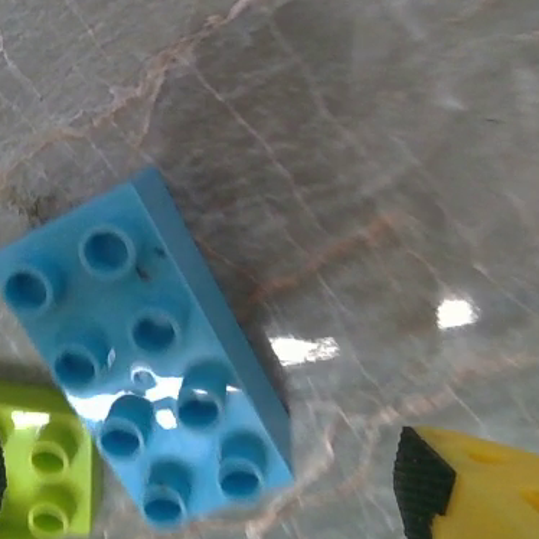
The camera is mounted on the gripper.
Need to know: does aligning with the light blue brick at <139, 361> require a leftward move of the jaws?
yep
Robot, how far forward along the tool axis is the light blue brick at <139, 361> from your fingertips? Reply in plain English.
To be level with the light blue brick at <139, 361>, the gripper must still advance 0.012 m.
